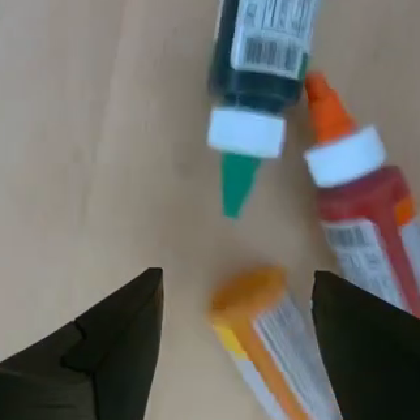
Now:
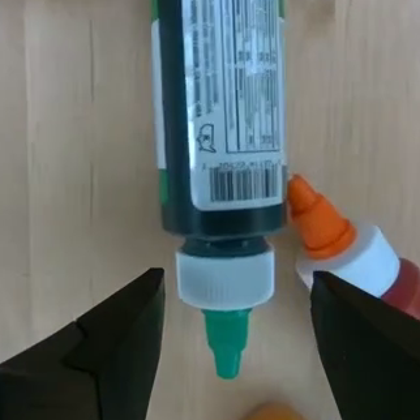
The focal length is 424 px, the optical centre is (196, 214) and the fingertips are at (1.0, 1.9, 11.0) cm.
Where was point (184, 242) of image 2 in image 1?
[221, 100]
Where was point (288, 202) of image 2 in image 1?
[305, 87]
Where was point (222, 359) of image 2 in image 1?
[231, 197]
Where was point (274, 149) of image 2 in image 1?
[298, 35]
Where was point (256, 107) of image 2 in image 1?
out of view
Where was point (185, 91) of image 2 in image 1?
out of view
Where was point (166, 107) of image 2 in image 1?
out of view
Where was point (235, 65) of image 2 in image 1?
out of view
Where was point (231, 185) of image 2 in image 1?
[260, 53]
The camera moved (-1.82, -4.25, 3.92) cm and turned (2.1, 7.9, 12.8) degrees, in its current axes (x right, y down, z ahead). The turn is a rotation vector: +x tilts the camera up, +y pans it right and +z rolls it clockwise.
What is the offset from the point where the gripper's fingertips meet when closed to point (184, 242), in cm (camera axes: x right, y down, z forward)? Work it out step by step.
Match in image 1: (221, 100)
Lens distortion: small
Corrected for the turn = (221, 100) rotated by (-2.1, -7.9, -12.8) degrees = (139, 120)
Disparity in y = 120 − 242 = -122 px
Pixels from centre = 120 − 214 = -94 px
Depth = (focal length × move down − pixels from centre × move ahead) ÷ disparity = (424 × (-4.25) − (-94) × 3.92) ÷ (-122) = (-1802 − (-368.48)) ÷ (-122) = -1433.52 ÷ (-122) = 11.8 cm
Right of the camera = (x − centre x) × depth ÷ focal length = (184 − 196) × 11.8 ÷ 424 = -0.3 cm
Down from the camera = (y − centre y) × depth ÷ focal length = (242 − 214) × 11.8 ÷ 424 = 0.8 cm
Offset = (right, down, depth) − fingertips = (-0.3, 0.8, 11.8) − (1.0, 1.9, 11.0) = (-1.3, -1.1, 0.8) cm
If I closed now, would that point be between the fingertips? maybe
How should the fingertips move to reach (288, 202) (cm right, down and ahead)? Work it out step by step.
Match in image 1: (305, 87)
Lens distortion: small
Corrected for the turn = (305, 87) rotated by (-2.1, -7.9, -12.8) degrees = (216, 92)
Disparity in y = 92 − 202 = -110 px
Pixels from centre = 92 − 214 = -122 px
Depth = (focal length × move down − pixels from centre × move ahead) ÷ disparity = (424 × (-4.25) − (-122) × 3.92) ÷ (-110) = (-1802 − (-478.24)) ÷ (-110) = -1323.76 ÷ (-110) = 12.0 cm
Right of the camera = (x − centre x) × depth ÷ focal length = (288 − 196) × 12.0 ÷ 424 = 2.6 cm
Down from the camera = (y − centre y) × depth ÷ focal length = (202 − 214) × 12.0 ÷ 424 = -0.3 cm
Offset = (right, down, depth) − fingertips = (2.6, -0.3, 12.0) − (1.0, 1.9, 11.0) = (1.6, -2.2, 1.0) cm
If I closed now, would that point be between the fingertips? no
